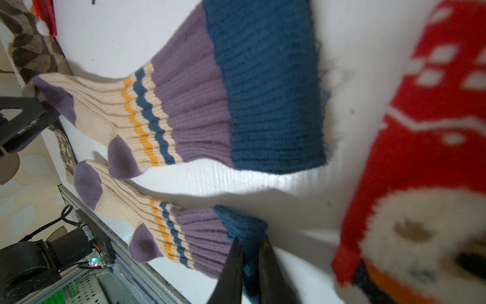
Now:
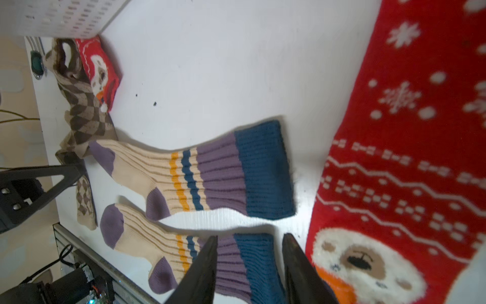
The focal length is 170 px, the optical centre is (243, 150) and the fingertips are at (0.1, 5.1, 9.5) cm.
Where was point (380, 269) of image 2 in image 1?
out of view
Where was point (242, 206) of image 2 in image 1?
[225, 151]
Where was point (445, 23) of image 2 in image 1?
out of view
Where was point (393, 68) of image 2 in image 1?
out of view
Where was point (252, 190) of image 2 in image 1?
[241, 120]
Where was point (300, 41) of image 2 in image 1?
out of view
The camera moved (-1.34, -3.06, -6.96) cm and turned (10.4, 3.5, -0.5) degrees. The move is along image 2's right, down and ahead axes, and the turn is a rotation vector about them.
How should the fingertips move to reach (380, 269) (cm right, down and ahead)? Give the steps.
Same point in image 1: out of view, so can't triangulate
Depth by eye: about 10.4 cm
Right of the camera: about 8.4 cm
Down from the camera: about 6.8 cm
From the fingertips = (right, down, depth) - fingertips = (8.4, 6.8, 10.4) - (0.1, 5.1, 9.5) = (8.3, 1.7, 0.9) cm
Between the fingers? no
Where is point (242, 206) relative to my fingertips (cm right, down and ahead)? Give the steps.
Same point in image 1: (225, 151)
Lens distortion: small
Corrected for the turn = (225, 151) rotated by (-10.4, -3.5, 0.5) degrees = (214, 182)
Parallax in x = 214 - 242 = -28 px
Pixels from centre = 214 - 243 = -29 px
Depth = (focal length * move right - pixels from centre * move ahead) / parallax = (170 * (-1.34) - (-29) * (-6.96)) / (-28) = (-227.8 - 201.84) / (-28) = -429.64 / (-28) = 15.3 cm
Right of the camera: about -0.1 cm
Down from the camera: about 4.7 cm
From the fingertips = (right, down, depth) - fingertips = (-0.1, 4.7, 15.3) - (0.1, 5.1, 9.5) = (-0.2, -0.4, 5.8) cm
Between the fingers? no
